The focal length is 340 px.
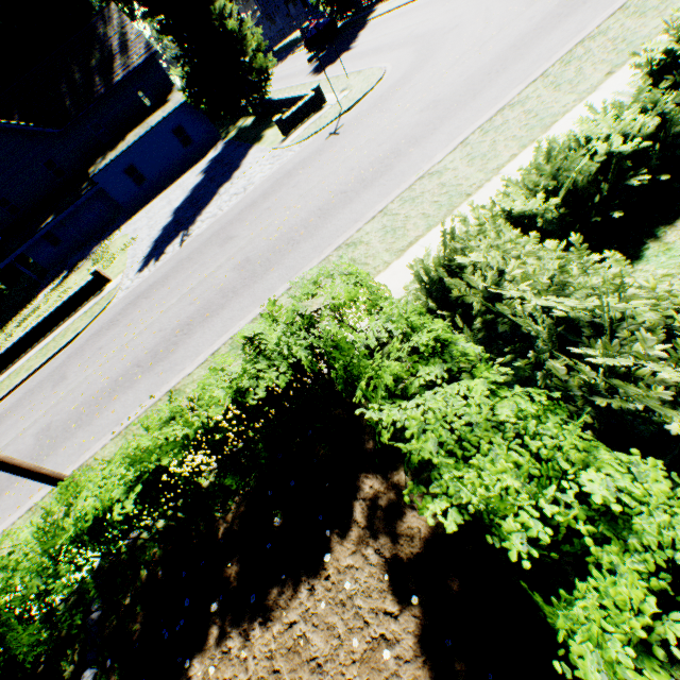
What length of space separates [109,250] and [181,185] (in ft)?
22.4

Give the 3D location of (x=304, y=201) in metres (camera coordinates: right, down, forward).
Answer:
(-1.20, -4.66, 11.43)

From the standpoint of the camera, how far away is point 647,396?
250 cm

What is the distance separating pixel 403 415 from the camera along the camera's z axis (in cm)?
279

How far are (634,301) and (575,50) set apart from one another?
9.41 meters

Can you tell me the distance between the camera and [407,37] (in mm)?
18219

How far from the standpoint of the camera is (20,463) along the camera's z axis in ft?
16.8

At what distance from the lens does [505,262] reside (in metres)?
4.21

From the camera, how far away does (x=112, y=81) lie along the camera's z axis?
28.1 meters

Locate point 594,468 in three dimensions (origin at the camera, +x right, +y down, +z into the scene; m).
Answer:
(1.53, 0.77, 2.04)

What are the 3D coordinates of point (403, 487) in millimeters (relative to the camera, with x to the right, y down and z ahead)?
(787, 1833, 4234)

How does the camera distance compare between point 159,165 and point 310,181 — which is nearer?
point 310,181

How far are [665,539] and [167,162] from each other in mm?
34811

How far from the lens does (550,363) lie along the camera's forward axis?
9.90 feet

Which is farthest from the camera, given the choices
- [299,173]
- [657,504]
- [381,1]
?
[381,1]

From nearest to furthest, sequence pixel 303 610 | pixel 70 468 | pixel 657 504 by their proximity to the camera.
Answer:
pixel 657 504 < pixel 303 610 < pixel 70 468

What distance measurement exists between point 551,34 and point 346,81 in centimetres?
1167

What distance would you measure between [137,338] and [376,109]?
12.4 meters

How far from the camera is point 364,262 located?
7367 mm

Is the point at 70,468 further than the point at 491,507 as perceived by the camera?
Yes

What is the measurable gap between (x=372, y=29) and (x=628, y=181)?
2901 centimetres

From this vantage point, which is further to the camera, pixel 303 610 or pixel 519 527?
pixel 303 610

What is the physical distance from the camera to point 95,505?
4.02 m
